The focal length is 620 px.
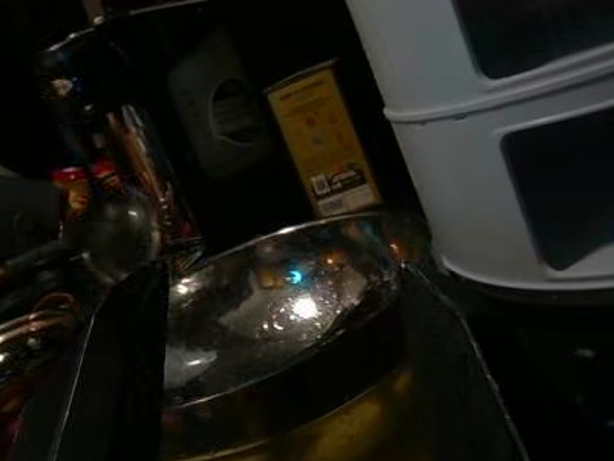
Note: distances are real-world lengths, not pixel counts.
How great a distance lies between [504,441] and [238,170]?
51.1 cm

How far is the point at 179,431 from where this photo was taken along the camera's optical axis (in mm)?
204

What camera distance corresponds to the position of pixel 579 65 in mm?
274

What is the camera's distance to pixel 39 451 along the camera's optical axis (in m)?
0.07

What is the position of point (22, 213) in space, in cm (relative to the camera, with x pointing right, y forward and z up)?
(-39.9, 82.9, 2.3)

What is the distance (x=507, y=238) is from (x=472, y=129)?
0.195 ft

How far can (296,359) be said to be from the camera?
0.20 metres

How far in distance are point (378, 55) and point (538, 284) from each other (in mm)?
146

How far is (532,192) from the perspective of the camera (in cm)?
31.4

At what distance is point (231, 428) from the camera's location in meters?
0.20

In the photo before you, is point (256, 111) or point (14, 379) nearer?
point (14, 379)

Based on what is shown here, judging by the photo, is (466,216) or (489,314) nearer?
(489,314)

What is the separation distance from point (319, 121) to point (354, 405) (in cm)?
40.9

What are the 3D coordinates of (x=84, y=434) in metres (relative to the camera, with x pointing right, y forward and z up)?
(-0.025, 0.069, -0.023)

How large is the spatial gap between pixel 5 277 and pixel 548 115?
27.35 inches

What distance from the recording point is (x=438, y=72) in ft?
1.01

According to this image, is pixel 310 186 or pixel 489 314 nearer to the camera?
pixel 489 314

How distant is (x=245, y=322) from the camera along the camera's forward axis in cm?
29.5

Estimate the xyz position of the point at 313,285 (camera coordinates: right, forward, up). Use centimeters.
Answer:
(0.2, 29.5, -2.5)

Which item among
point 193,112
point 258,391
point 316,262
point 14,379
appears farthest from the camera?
point 193,112

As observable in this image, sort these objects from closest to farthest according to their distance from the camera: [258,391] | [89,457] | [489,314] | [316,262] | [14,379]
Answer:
[89,457] < [489,314] < [258,391] < [316,262] < [14,379]

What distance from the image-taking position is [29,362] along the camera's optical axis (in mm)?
403

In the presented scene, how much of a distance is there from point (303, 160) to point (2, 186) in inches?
19.03
